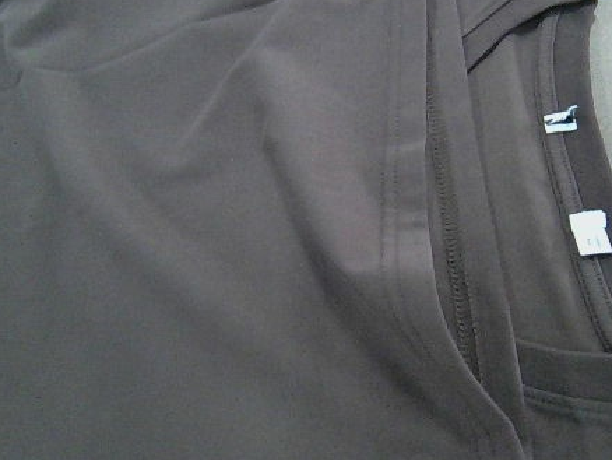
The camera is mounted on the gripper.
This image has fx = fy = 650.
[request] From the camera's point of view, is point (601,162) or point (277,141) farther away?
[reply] Point (277,141).
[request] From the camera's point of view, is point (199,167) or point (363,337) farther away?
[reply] Point (199,167).
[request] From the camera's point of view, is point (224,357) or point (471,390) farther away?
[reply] Point (224,357).
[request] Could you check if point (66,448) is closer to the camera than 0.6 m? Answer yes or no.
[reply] Yes.
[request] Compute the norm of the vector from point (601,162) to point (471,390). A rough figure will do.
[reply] ~0.11 m.
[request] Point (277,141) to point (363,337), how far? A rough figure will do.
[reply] ~0.12 m.
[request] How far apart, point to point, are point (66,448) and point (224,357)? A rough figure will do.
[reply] ~0.09 m.
